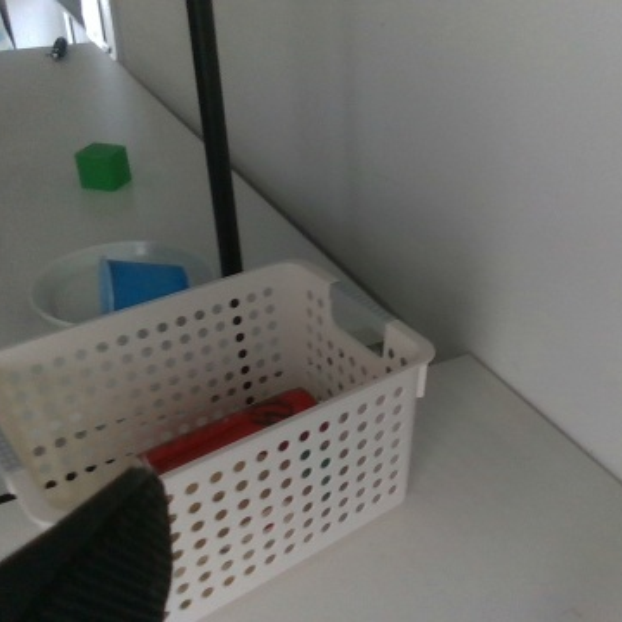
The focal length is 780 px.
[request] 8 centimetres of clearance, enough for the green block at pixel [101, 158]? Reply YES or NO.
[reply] YES
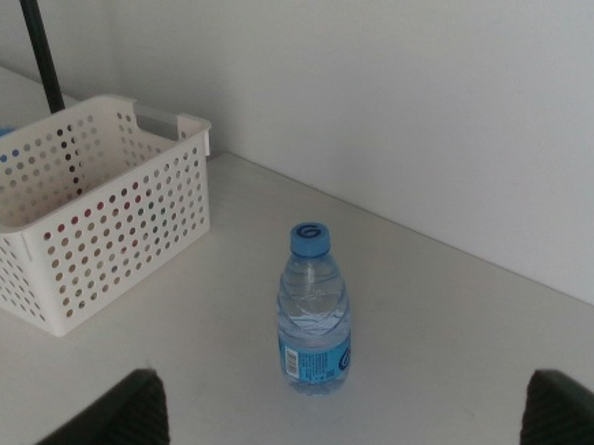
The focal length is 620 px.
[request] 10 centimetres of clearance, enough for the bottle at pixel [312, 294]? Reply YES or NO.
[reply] YES
